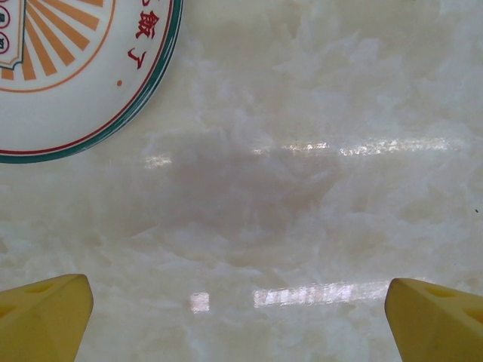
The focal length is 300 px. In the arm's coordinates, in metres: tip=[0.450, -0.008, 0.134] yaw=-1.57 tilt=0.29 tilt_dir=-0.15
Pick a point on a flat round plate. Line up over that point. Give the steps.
Flat round plate: at (69, 75)
Where the gripper would land: (231, 203)
Gap right in the image ≈ -0.100 m
Gap up in the image ≈ 0.084 m
Image right, in the arm's axes = (cos(yaw), sin(yaw)) = (cos(-1.57), sin(-1.57)) = (0.001, -1.000)
Image up, in the arm's axes = (-sin(yaw), cos(yaw)) = (1.000, 0.001)
Move = gap right × image right + gap up × image up = -0.100 × (0.001, -1.000) + 0.084 × (1.000, 0.001) = (0.084, 0.100) m
Target = tip + move = (0.450, -0.008) + (0.084, 0.100) = (0.534, 0.092) m
Length of the move = √(0.084² + 0.100²) = 0.131 m
Lined up before moving (within 0.02 m)? 0.131 ≥ 0.02, so no
